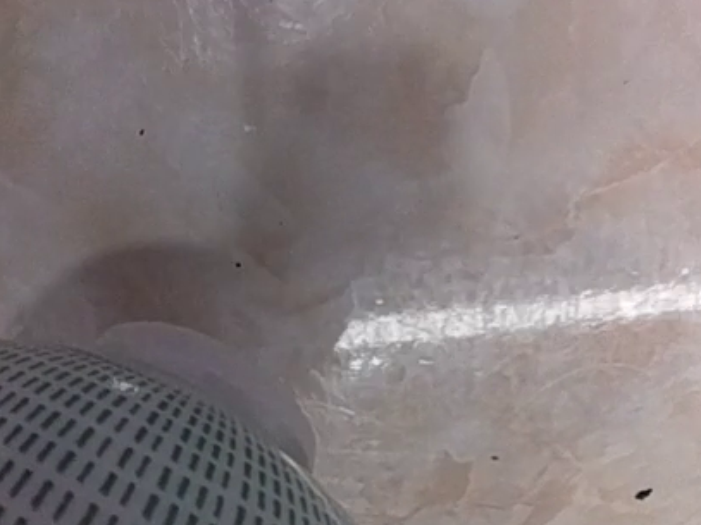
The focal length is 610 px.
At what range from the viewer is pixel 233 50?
0.413ft

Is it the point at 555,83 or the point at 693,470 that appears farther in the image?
the point at 693,470

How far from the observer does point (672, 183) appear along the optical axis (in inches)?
5.43

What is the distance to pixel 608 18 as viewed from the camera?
4.88 inches

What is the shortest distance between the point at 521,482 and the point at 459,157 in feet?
0.328

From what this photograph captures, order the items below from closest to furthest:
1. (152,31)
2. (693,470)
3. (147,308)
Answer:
(152,31) → (147,308) → (693,470)

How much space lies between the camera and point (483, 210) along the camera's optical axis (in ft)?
0.459

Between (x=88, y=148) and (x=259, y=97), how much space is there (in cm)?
4.2

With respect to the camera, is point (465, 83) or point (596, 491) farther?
point (596, 491)

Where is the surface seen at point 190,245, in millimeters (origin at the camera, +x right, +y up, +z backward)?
(-38, 4, -141)

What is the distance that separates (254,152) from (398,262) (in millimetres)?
42

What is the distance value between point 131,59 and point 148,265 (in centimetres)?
4.9

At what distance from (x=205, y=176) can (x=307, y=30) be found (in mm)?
40

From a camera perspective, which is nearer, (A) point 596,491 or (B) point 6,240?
(B) point 6,240

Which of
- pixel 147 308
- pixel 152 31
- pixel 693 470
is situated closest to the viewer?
pixel 152 31

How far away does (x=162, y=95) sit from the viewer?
0.422 ft

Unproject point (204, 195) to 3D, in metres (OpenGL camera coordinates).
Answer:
(-0.034, 0.016, -0.137)

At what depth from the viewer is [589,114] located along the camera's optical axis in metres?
0.132

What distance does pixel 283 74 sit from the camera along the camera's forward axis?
128 mm

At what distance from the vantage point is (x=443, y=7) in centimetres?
12.3

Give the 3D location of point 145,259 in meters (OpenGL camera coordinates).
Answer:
(-0.049, 0.001, -0.142)

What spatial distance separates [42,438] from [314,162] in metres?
0.096

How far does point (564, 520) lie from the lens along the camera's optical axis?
177 mm
